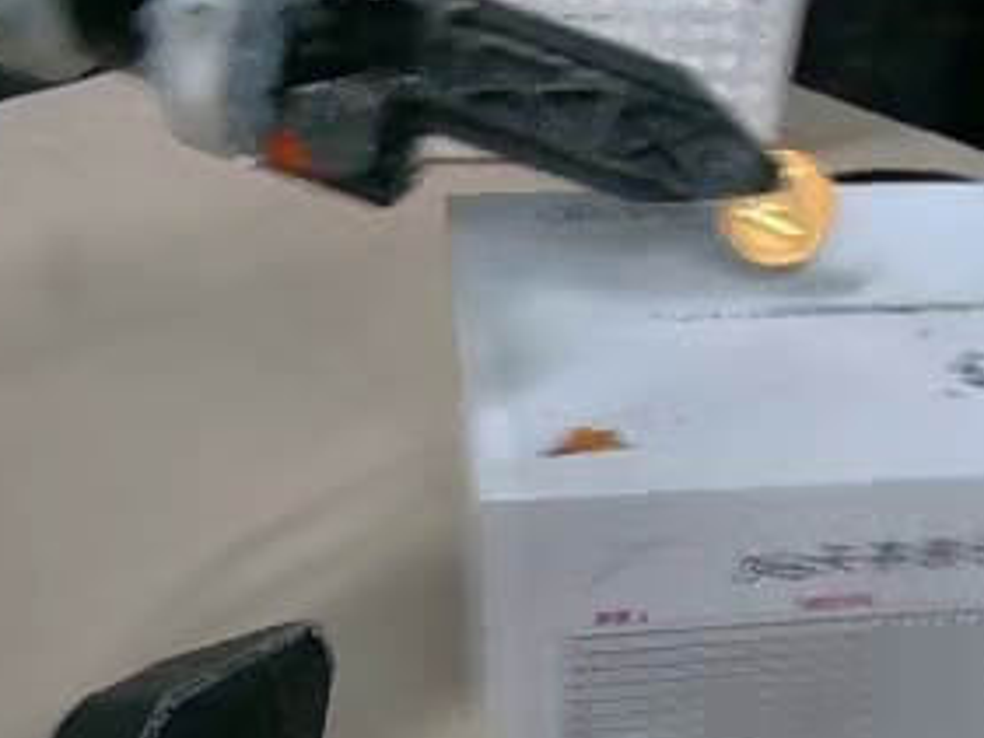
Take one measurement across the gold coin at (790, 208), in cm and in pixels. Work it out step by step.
Actual size ≈ 2.3 cm
Edge pixels: (745, 257), (822, 175)
Size in the image = √((822 - 745)² + (257 - 175)²) = 112 px
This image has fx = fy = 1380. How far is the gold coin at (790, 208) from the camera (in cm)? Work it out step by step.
Depth = focal length · actual size / size in the image = 1380 · 2.3 / 112 = 28.3 cm
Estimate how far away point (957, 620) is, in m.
0.273
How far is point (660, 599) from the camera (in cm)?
25.9
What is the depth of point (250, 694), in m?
0.088
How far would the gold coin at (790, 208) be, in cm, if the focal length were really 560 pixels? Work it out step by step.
Depth = focal length · actual size / size in the image = 560 · 2.3 / 112 = 11.5 cm
